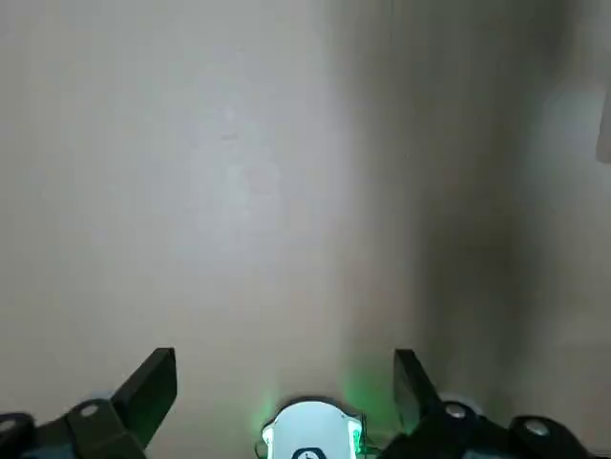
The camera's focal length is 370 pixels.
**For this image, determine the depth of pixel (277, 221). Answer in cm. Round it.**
54 centimeters

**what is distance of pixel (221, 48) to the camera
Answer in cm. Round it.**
45 centimeters

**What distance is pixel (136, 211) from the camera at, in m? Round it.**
0.53 meters

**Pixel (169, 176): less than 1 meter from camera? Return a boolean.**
true

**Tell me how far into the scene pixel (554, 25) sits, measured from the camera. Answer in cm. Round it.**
44 centimeters

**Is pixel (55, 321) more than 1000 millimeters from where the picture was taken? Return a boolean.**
false

